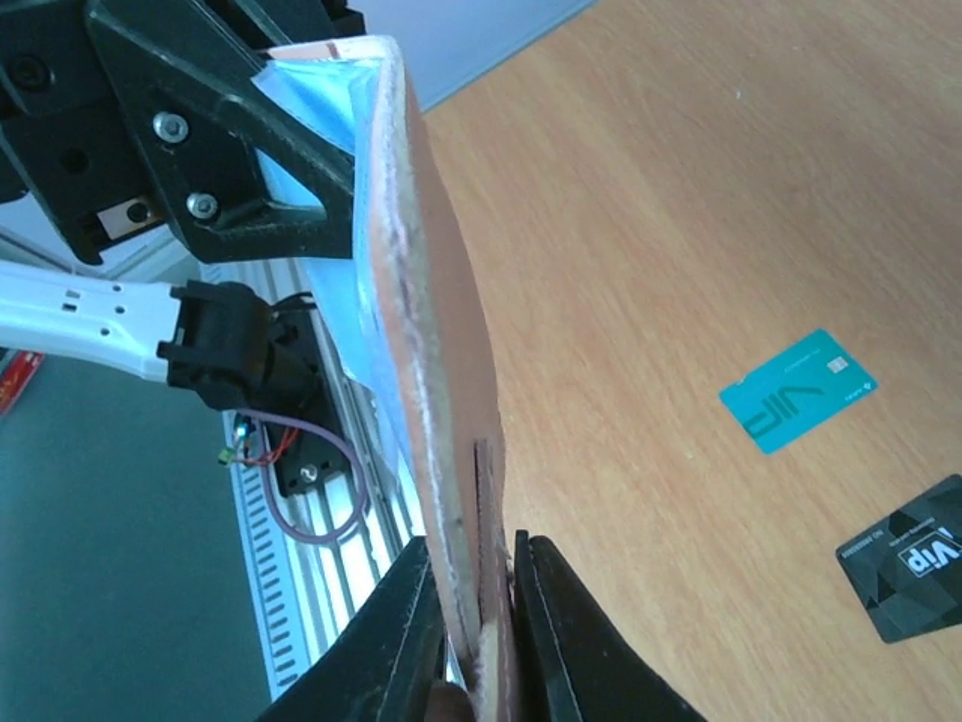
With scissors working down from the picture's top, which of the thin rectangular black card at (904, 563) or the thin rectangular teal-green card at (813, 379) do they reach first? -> the thin rectangular teal-green card
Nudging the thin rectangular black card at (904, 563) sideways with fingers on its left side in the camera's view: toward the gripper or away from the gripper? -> away from the gripper
